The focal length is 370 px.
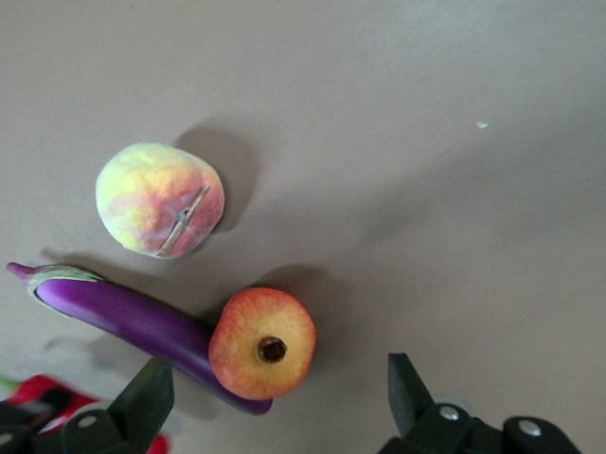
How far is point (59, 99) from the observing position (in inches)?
11.02

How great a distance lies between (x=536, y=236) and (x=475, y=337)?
85 mm

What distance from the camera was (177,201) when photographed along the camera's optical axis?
220 mm

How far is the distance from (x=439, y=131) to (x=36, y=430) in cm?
36.5

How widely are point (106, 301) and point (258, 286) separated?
0.120m

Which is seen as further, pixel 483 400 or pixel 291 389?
pixel 483 400

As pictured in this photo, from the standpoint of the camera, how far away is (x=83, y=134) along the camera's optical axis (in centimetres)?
28.4

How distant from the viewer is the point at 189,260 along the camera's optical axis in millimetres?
297

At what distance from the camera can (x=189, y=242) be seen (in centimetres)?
24.6

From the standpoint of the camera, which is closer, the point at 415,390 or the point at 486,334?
the point at 415,390

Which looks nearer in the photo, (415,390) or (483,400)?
(415,390)

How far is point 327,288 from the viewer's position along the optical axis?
11.11 inches

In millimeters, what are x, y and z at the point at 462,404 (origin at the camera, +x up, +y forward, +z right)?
(-139, 287, 124)

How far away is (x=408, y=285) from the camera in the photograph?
0.886 feet

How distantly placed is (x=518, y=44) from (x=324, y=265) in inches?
7.40

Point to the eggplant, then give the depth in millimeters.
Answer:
[123,312], 283 millimeters

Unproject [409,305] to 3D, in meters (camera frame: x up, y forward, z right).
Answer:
(-0.057, 0.274, 0.078)

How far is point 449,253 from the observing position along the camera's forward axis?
0.847 feet
